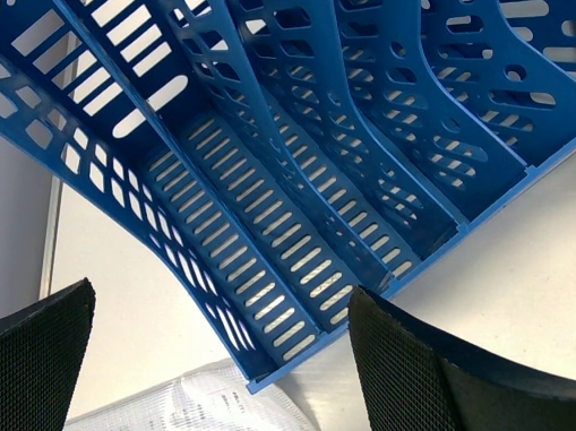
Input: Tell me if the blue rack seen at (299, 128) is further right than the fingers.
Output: yes
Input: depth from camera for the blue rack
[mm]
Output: 422 millimetres
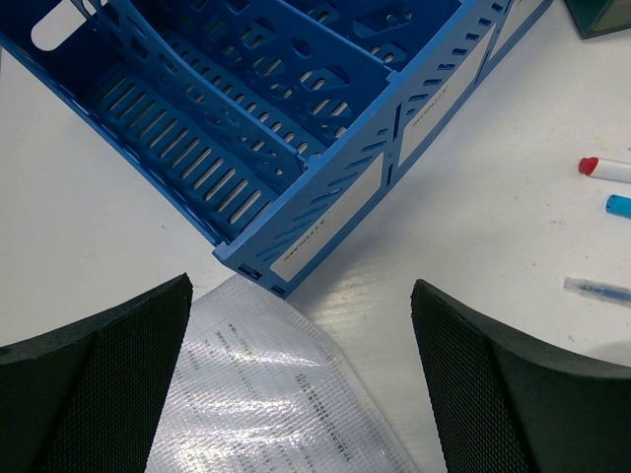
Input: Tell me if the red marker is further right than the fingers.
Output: yes
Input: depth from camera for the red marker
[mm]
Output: 260 millimetres
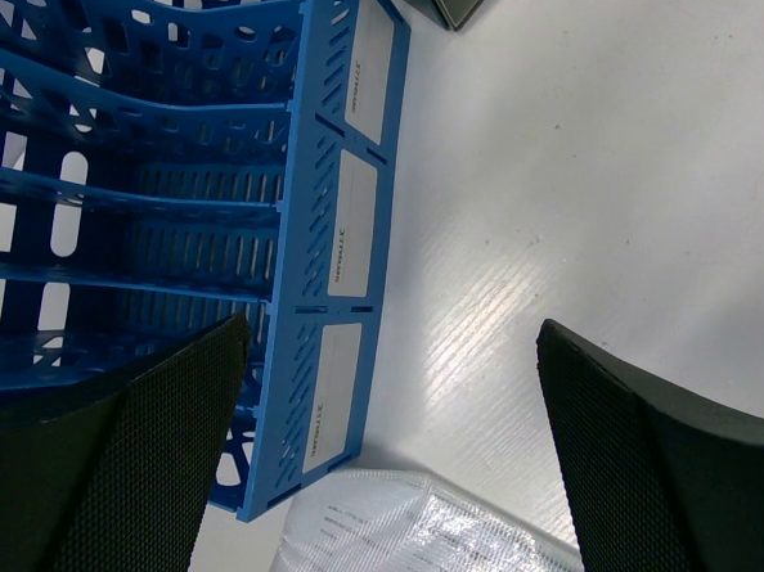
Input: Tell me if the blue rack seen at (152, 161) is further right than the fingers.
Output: no
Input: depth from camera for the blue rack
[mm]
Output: 434 millimetres
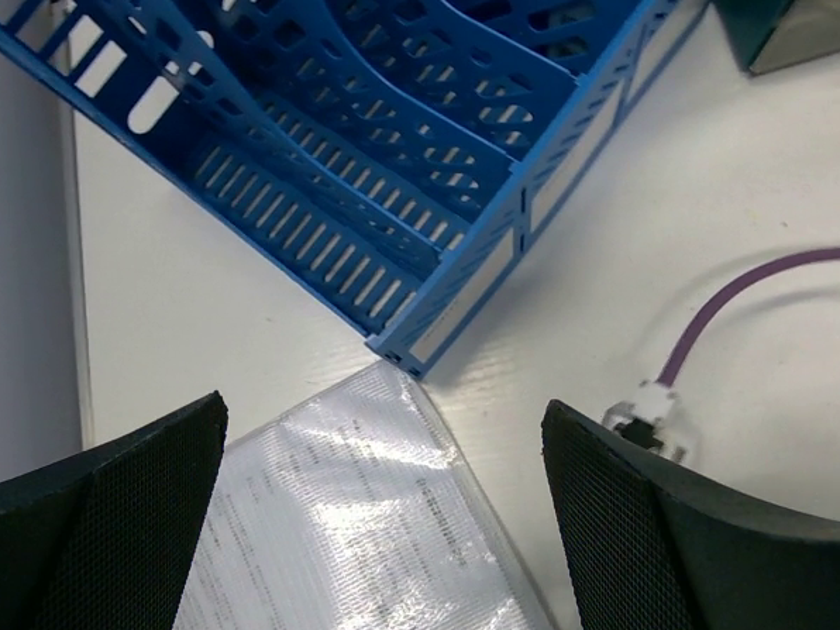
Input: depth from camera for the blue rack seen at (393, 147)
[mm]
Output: 356 millimetres
